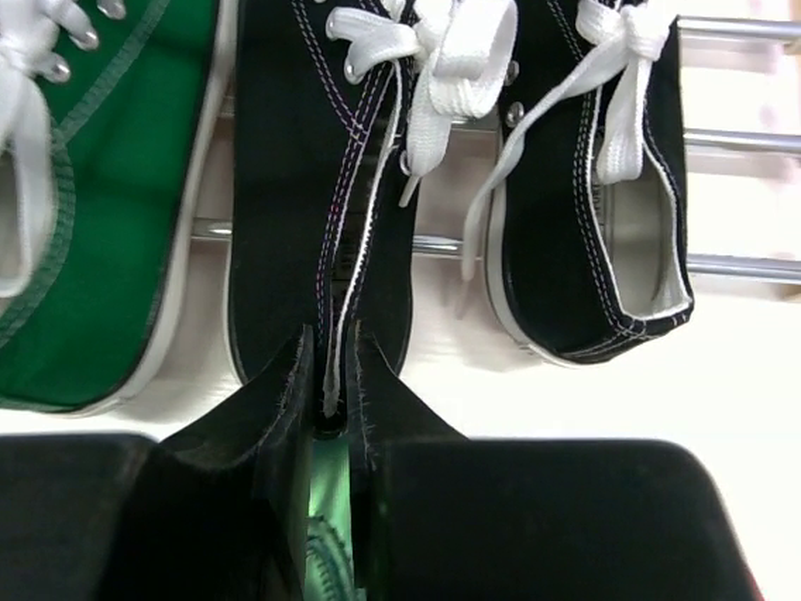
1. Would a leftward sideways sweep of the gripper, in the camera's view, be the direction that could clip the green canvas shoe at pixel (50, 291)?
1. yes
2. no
1
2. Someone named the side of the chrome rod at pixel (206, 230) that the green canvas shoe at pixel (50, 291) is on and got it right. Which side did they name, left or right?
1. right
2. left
2
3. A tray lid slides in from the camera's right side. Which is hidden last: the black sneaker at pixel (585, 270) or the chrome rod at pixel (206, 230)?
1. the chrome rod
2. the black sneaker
1
